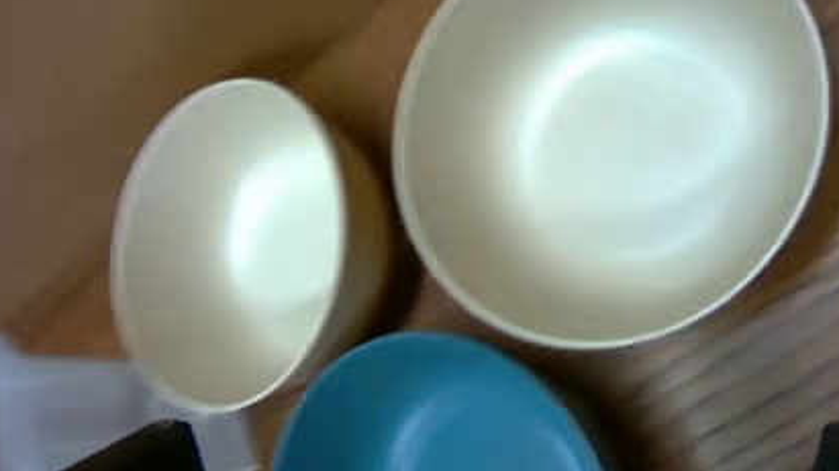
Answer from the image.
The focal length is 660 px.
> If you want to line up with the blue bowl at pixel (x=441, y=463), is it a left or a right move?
left
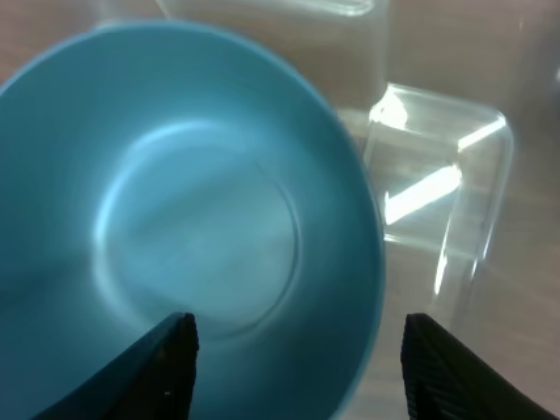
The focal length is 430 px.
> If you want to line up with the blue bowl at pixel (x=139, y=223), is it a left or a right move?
left
